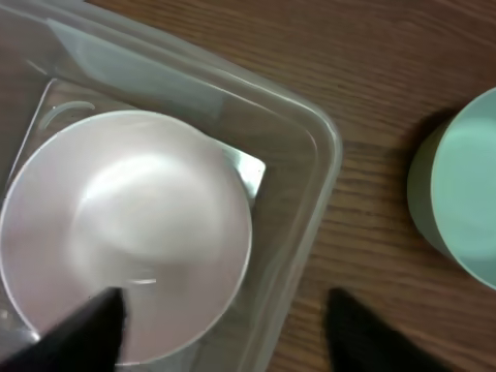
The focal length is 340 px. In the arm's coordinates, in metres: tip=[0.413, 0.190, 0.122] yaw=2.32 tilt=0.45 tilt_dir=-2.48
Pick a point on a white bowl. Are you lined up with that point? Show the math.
White bowl: pixel (124, 238)
Where the gripper would land: (213, 253)
Offset right in the picture: about -0.047 m
Offset up in the picture: about 0.008 m
Picture right, in the arm's axes = (cos(yaw), sin(yaw)) = (cos(2.32), sin(2.32)) = (-0.681, 0.732)
Picture up, in the arm's axes = (-sin(yaw), cos(yaw)) = (-0.732, -0.681)
Move = offset right * picture right + offset up * picture up = -0.047 * (-0.681, 0.732) + 0.008 * (-0.732, -0.681) = (0.026, -0.040) m
New position = tip + move = (0.413, 0.190) + (0.026, -0.040) = (0.439, 0.150) m
Distance to move = sqrt(0.026^2 + (-0.040)^2) = 0.048 m
Lined up (within 0.02 m)? 0.048 >= 0.02, so no
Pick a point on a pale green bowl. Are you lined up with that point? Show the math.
Pale green bowl: pixel (490, 196)
Where the gripper would land: (213, 253)
Offset right in the picture: about 0.189 m
Offset up in the picture: about 0.029 m
Picture right, in the arm's axes = (cos(yaw), sin(yaw)) = (cos(2.32), sin(2.32)) = (-0.681, 0.732)
Picture up, in the arm's axes = (-sin(yaw), cos(yaw)) = (-0.732, -0.681)
Move = offset right * picture right + offset up * picture up = 0.189 * (-0.681, 0.732) + 0.029 * (-0.732, -0.681) = (-0.150, 0.119) m
New position = tip + move = (0.413, 0.190) + (-0.150, 0.119) = (0.263, 0.309) m
Distance to move = sqrt((-0.150)^2 + 0.119^2) = 0.191 m
Lined up (within 0.02 m)? 0.191 >= 0.02, so no
